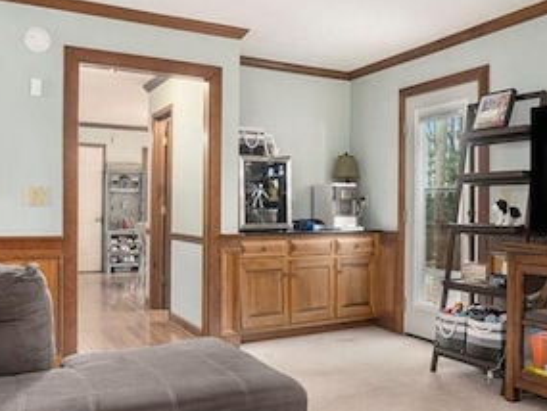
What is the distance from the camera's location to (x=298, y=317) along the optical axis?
4.95 m

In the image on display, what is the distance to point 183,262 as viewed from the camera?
206 inches

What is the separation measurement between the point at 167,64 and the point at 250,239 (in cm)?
154

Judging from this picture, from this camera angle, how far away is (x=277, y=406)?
6.80 ft

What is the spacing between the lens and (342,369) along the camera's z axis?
3.96 meters

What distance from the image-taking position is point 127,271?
32.0 feet

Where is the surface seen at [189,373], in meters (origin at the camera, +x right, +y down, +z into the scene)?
(-0.31, 0.64, 2.15)

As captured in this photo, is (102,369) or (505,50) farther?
(505,50)

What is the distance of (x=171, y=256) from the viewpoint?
18.6 ft

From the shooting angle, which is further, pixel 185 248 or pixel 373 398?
pixel 185 248

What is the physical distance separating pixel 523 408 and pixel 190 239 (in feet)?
9.72

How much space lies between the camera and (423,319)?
4.84 meters

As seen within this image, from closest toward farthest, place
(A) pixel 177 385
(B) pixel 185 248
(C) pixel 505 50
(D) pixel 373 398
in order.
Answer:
(A) pixel 177 385
(D) pixel 373 398
(C) pixel 505 50
(B) pixel 185 248

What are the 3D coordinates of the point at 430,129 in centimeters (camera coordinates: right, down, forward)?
(139, -67, 484)

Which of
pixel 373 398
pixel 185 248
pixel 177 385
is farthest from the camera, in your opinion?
pixel 185 248

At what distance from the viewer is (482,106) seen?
3872mm

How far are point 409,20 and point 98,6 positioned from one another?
2220 mm

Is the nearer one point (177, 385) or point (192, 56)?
point (177, 385)

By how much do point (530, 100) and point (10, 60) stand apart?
137 inches

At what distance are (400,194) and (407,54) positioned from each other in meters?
1.25

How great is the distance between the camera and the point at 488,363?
3.53 m

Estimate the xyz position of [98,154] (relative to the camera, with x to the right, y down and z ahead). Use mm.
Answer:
(-2935, -868, 9741)

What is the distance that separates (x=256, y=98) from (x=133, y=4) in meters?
1.63
